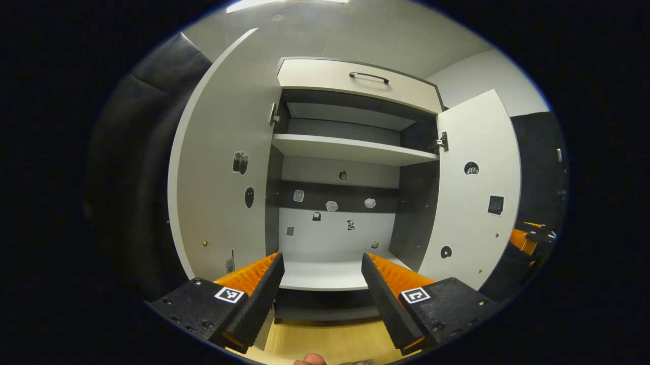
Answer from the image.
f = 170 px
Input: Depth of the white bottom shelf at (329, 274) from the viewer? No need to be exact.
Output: Estimated at 44 cm.
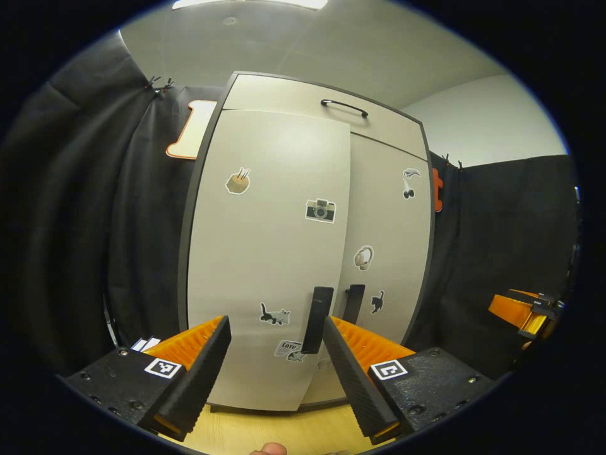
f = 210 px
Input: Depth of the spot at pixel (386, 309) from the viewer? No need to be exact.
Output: Estimated at 35 cm.
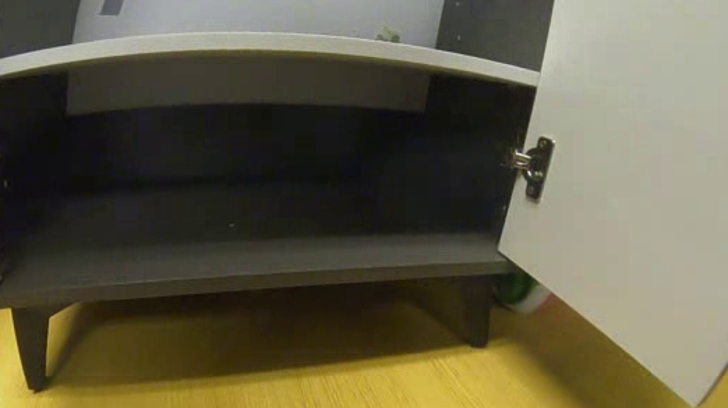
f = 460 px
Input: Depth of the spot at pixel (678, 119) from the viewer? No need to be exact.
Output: Estimated at 22 cm.
